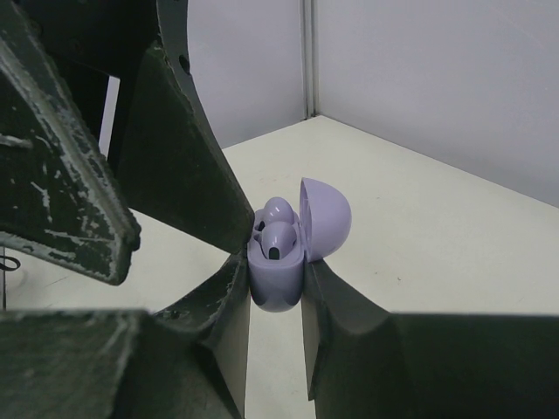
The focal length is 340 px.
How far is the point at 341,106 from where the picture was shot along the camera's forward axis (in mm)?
834

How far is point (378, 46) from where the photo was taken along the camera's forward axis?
0.678 metres

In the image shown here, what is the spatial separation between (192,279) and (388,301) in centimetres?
24.1

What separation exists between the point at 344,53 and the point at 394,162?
29.4 cm

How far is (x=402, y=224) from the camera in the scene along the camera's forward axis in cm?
49.5

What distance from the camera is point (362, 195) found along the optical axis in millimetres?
562

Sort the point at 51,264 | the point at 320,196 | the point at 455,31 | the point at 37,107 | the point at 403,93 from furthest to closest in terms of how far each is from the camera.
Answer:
1. the point at 403,93
2. the point at 455,31
3. the point at 51,264
4. the point at 320,196
5. the point at 37,107

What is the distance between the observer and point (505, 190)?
54.4 centimetres

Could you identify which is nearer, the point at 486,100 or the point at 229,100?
the point at 486,100

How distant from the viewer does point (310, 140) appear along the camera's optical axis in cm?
75.2

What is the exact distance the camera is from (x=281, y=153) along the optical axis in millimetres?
710

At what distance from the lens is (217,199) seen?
12.1 cm

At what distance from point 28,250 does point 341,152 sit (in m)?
0.658

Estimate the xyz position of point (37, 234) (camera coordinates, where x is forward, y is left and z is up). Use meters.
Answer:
(0.075, 0.055, -0.005)

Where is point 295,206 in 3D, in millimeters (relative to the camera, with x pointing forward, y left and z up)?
(550, -24, 8)

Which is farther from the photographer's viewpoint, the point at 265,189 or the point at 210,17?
the point at 210,17

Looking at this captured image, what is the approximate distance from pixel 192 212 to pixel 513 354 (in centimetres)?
10.9

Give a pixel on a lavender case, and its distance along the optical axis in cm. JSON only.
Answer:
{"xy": [276, 291], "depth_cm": 11.5}
